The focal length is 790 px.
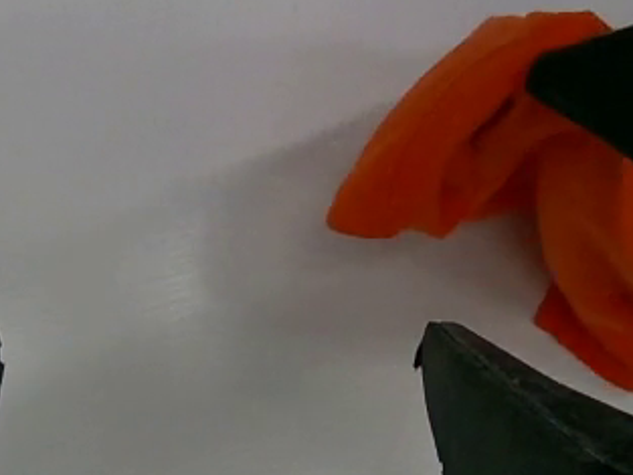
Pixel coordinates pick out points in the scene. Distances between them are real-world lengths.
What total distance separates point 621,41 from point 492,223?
0.278 m

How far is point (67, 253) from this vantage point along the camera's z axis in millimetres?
414

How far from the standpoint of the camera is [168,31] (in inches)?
17.92

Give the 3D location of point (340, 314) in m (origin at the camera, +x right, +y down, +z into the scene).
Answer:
(0.013, 0.045, 0.463)

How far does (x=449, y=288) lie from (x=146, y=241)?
186 millimetres

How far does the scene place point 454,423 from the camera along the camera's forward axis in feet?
0.440

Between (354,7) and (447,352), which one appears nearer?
(447,352)

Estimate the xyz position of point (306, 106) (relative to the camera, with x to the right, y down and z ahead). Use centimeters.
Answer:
(-0.7, -7.9, 47.7)

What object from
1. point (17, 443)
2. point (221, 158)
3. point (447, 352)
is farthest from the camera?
point (221, 158)

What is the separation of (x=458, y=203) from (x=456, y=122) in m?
0.056

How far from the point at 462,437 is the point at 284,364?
0.323 metres

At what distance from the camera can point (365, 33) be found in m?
0.500

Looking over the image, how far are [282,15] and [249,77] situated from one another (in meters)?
0.047

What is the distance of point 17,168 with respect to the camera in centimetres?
41.3

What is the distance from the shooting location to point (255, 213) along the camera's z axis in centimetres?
45.5

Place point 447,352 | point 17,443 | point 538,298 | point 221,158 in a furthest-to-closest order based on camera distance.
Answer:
point 538,298
point 221,158
point 17,443
point 447,352

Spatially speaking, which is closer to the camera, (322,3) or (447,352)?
(447,352)

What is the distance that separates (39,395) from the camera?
1.303 feet

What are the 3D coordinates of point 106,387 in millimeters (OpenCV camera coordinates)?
(-112, 79, 410)

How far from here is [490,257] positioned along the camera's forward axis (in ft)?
1.650

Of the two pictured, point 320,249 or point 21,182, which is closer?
point 21,182

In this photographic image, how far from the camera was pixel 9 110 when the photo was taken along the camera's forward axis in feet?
1.366

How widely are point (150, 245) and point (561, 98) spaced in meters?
0.249
